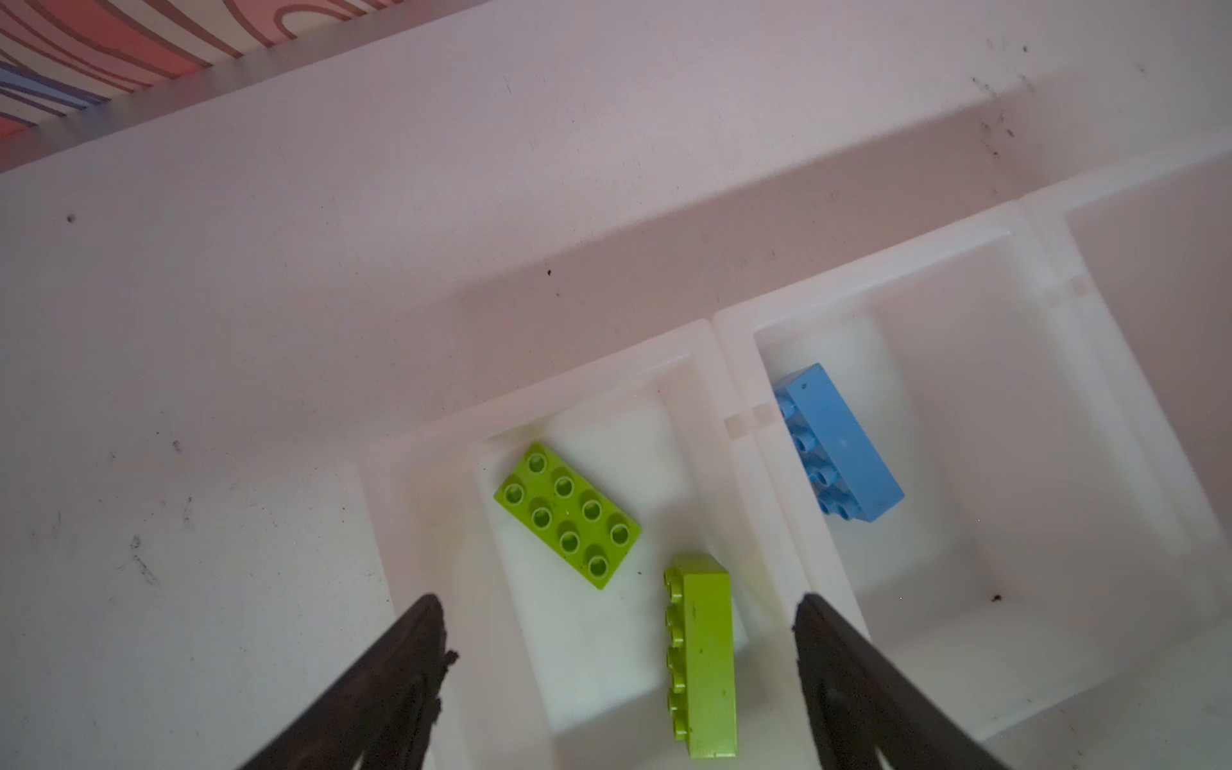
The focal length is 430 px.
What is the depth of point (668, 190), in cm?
23.7
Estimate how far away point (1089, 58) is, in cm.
26.1
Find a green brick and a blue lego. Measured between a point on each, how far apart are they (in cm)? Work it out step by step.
Green brick: at (545, 493), depth ≈ 19.7 cm
Blue lego: at (857, 490), depth ≈ 18.1 cm
Offset across the image ≈ 13.3 cm
Depth offset = 19.7 - 18.1 = 1.6 cm
Straight-line distance = sqrt(offset across the image^2 + depth offset^2) = sqrt(13.3^2 + 1.6^2) = 13.4 cm
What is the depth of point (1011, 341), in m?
0.16
